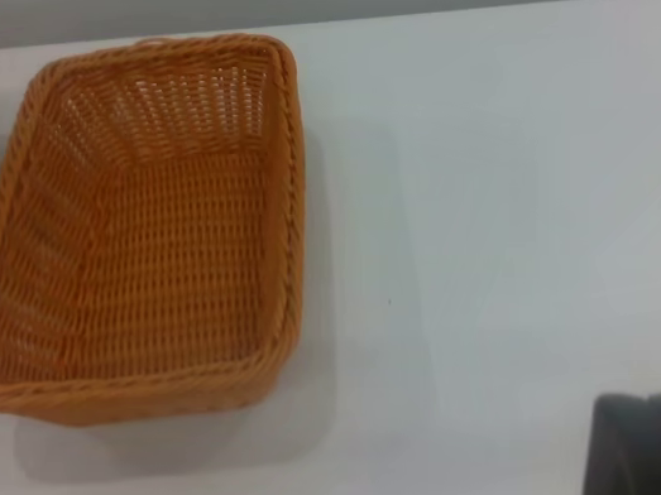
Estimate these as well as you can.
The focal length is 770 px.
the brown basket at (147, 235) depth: 510 millimeters
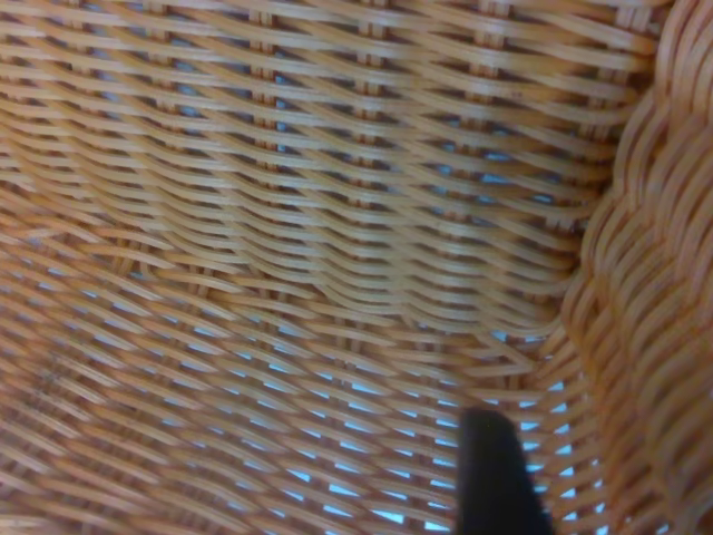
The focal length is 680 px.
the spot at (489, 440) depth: 109 millimeters
